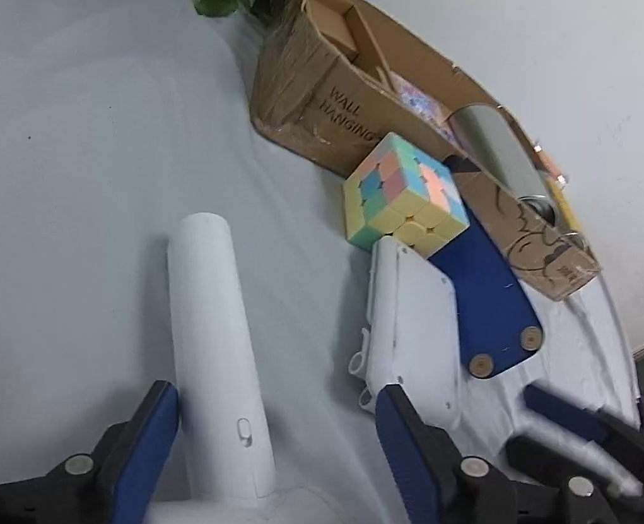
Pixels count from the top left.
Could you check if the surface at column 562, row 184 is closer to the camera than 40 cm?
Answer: no
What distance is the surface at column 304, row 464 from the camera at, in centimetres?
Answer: About 14.0 cm from the camera.
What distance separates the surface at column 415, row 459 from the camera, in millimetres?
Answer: 85 mm from the camera.
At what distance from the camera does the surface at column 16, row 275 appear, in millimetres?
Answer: Looks like 110 mm.
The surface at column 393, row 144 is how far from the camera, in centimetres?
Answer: It's 23.2 cm away.
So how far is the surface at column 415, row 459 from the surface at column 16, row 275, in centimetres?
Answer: Looks like 14.4 cm.
